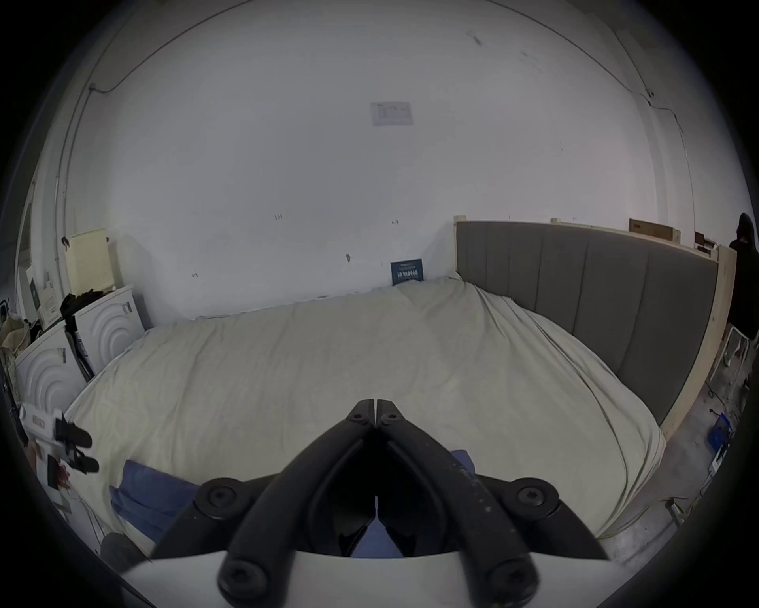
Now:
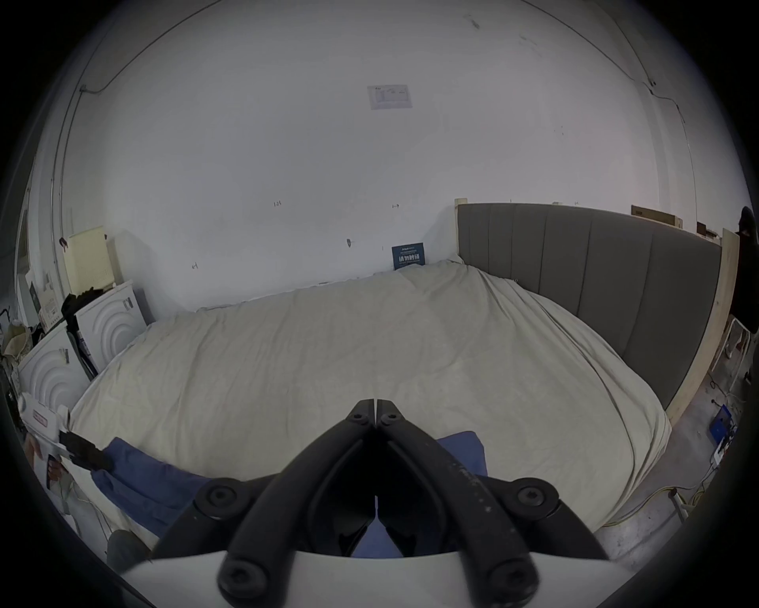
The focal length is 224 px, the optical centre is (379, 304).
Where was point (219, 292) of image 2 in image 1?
[218, 301]
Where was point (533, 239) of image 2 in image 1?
[530, 257]
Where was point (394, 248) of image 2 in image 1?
[393, 264]
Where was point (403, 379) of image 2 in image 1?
[398, 396]
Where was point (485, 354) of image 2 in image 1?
[480, 372]
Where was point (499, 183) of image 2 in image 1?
[498, 200]
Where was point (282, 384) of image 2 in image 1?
[278, 398]
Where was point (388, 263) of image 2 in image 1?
[387, 278]
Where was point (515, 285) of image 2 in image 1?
[512, 303]
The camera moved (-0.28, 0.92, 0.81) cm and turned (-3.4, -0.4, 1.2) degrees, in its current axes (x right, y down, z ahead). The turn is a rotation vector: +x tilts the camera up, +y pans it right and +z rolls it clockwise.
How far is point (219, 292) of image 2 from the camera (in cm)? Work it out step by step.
Same point in image 1: (218, 301)
Lens distortion: too large to triangulate
Depth ≈ 113.3 cm
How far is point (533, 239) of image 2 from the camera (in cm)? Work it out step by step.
Same point in image 1: (530, 257)
Lens distortion: too large to triangulate
Depth ≈ 53.7 cm
